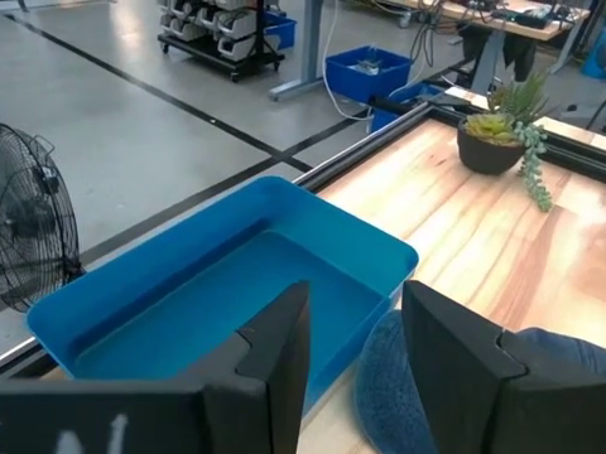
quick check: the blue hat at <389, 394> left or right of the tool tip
right
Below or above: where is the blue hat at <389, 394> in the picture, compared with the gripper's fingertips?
below
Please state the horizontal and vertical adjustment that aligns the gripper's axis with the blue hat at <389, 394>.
right by 3.7 centimetres / down by 15.2 centimetres
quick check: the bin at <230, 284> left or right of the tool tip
left
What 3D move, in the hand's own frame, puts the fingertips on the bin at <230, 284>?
left by 9.8 centimetres / down by 12.6 centimetres / forward by 25.3 centimetres
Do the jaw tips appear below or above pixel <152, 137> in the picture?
below
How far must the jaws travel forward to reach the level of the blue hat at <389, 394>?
13.6 centimetres
